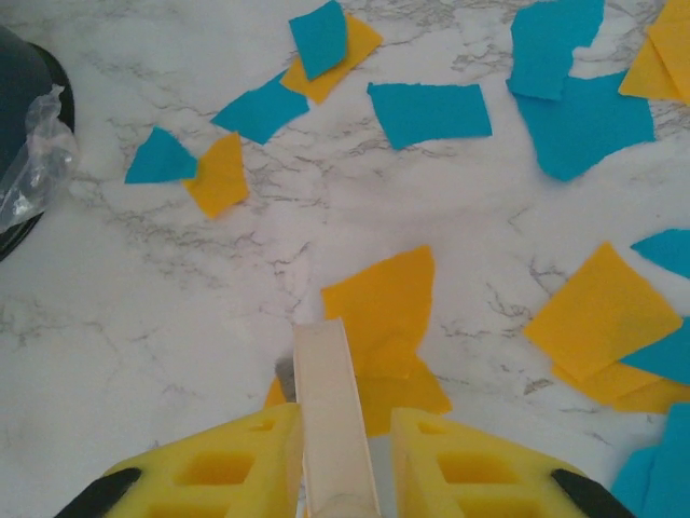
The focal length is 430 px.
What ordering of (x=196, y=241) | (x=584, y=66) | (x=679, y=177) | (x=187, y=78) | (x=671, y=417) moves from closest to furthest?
(x=671, y=417) < (x=679, y=177) < (x=584, y=66) < (x=196, y=241) < (x=187, y=78)

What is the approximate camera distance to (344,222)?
258mm

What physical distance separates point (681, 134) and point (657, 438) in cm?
15.2

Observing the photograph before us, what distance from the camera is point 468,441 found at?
72 millimetres

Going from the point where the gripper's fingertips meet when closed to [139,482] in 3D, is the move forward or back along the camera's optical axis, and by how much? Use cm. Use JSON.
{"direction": "back", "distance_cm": 3.3}

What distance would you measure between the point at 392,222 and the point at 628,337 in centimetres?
13.2

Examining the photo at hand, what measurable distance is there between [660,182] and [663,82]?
0.189ft

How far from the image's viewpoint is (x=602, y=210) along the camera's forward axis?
0.219 m

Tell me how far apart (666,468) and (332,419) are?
0.154m

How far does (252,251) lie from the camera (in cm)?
27.1

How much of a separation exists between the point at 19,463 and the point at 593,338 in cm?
36.2

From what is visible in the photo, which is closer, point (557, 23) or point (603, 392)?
point (603, 392)

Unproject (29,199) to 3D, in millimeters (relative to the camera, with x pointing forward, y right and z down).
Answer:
(312, -234, -47)

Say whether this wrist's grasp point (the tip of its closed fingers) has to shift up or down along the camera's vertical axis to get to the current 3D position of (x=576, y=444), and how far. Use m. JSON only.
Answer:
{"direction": "down", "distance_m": 0.050}

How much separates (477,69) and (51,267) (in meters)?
0.330

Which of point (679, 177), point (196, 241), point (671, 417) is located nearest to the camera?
point (671, 417)

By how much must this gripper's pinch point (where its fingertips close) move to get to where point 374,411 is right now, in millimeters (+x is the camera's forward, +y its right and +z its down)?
(134, 15, 44)

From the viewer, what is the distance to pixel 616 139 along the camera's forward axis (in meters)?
0.226

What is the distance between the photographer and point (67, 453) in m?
0.274

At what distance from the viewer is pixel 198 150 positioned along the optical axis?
0.992 feet

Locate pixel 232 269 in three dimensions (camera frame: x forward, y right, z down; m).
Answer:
(0.272, -0.072, 0.004)

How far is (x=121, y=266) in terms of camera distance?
0.977ft

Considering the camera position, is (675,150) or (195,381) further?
(195,381)

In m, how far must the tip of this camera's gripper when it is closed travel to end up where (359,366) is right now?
0.144

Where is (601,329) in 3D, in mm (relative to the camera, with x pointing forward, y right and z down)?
(205, 125, 33)

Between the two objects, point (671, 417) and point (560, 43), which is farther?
point (560, 43)

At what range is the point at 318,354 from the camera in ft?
0.559
